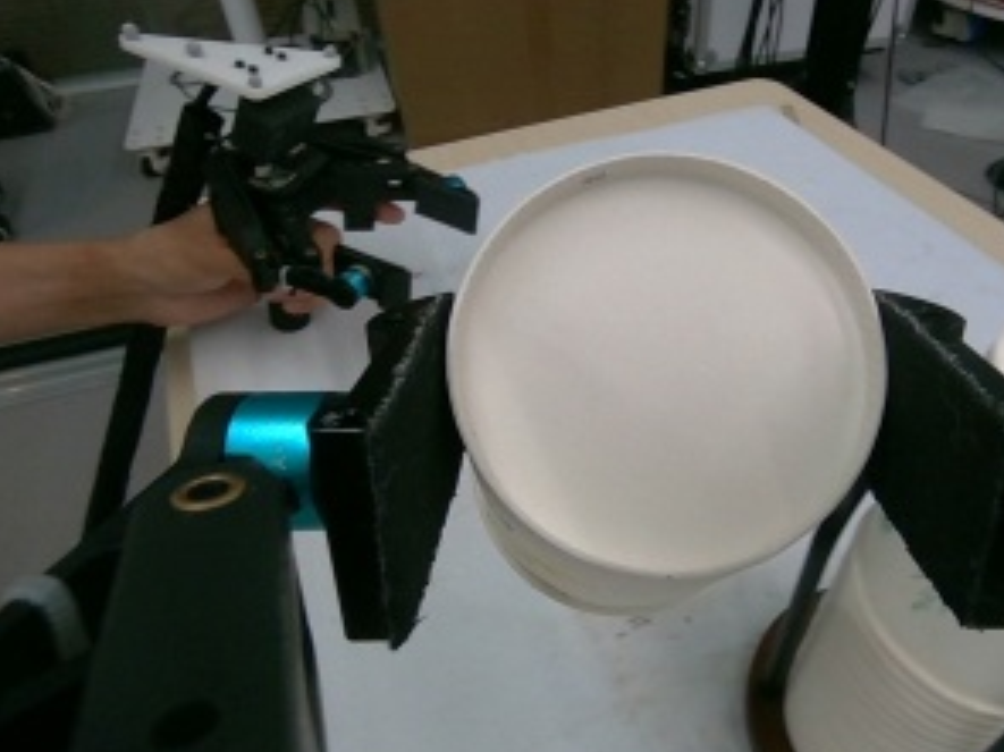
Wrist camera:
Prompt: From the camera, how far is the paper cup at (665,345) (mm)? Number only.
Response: 99

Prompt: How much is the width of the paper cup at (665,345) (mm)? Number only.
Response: 57

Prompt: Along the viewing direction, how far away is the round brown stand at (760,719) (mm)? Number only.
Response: 271

